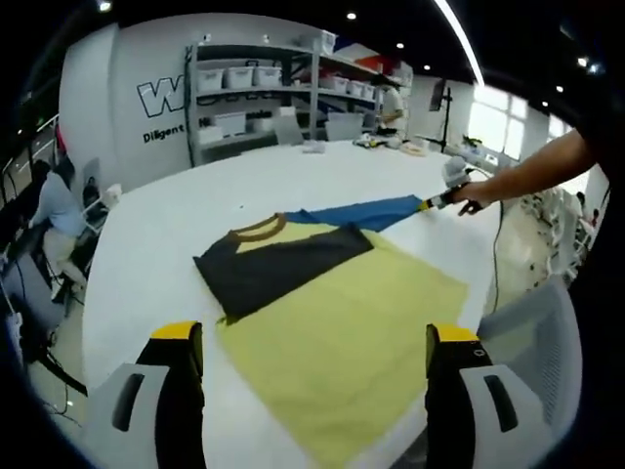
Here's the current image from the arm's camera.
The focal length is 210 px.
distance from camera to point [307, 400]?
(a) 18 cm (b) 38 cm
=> (a) 18 cm
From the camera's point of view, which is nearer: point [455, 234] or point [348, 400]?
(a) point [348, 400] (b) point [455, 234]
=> (a) point [348, 400]
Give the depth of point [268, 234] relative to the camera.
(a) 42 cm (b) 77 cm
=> (a) 42 cm
